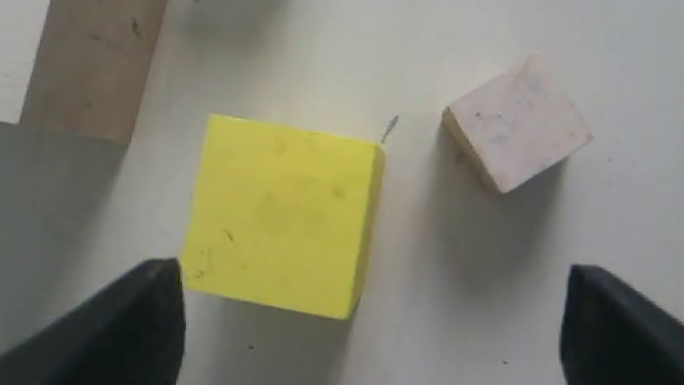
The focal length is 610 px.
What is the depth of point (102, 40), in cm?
23.6
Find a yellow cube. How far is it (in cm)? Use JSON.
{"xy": [285, 196], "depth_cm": 20.8}
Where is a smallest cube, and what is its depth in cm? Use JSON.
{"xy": [516, 126], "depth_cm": 22.6}
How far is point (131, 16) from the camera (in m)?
0.25
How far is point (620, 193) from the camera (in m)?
0.26
